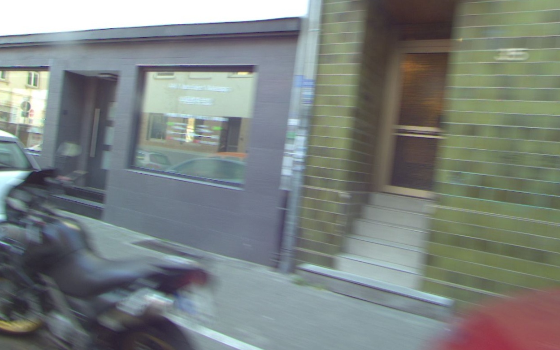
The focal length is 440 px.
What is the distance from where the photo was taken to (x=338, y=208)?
17.6ft

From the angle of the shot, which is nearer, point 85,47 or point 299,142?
point 299,142

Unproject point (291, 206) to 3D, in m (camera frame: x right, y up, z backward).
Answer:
(0.15, -0.39, -5.62)

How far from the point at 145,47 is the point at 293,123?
10.1 ft

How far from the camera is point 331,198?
212 inches

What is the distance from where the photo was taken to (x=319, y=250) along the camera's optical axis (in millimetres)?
5440

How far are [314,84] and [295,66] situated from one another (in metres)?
0.38

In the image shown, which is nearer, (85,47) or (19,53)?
(85,47)

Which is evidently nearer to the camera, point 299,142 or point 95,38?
point 299,142

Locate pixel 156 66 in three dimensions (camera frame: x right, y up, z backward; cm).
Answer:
(-194, 165, -688)

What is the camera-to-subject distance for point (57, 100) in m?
8.03

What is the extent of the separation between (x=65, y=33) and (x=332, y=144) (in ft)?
18.9

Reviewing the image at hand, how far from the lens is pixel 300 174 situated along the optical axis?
5544mm

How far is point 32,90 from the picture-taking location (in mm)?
8970

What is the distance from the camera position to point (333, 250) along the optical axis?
17.6 feet

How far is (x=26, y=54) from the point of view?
8570mm

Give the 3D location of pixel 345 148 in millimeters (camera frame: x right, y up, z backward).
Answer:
(795, 311, -5362)

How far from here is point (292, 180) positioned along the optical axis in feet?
18.4

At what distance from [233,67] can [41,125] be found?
15.5ft

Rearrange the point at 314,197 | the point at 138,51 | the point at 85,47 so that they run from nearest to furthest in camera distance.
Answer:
the point at 314,197
the point at 138,51
the point at 85,47

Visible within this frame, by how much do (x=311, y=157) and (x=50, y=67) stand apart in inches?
223

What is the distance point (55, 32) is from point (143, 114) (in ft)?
8.96

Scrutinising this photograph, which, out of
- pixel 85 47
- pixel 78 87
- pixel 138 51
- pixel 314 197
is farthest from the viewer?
pixel 78 87
